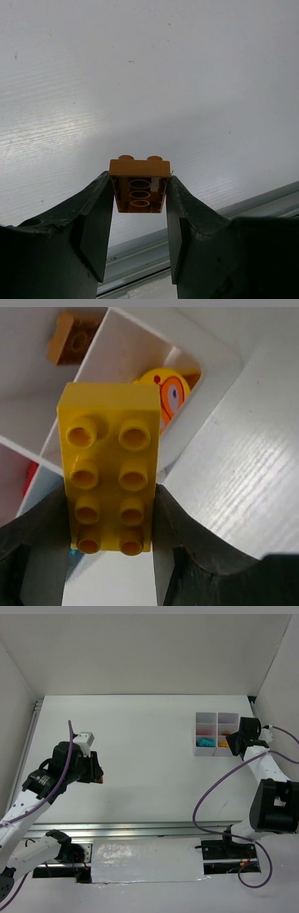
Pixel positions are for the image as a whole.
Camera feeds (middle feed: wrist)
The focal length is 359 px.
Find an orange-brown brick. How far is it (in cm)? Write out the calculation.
Location: (70, 336)
Opposite edges: (56, 365), (83, 311)
Size in the image = √((83 − 56)² + (365 − 311)²) = 60 px
True size ≈ 3.5 cm
Distance = focal length × true size ÷ size in the image = 359 × 3.5 ÷ 60 = 20.9 cm
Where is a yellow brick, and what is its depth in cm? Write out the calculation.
Location: (108, 464)
Opposite edges: (63, 468), (156, 468)
Size in the image = 156 − 63 = 93 px
True size ≈ 3.1 cm
Distance = focal length × true size ÷ size in the image = 359 × 3.1 ÷ 93 = 12.0 cm
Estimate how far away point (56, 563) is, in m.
0.112
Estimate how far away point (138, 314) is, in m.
0.163
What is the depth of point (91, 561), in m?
0.336
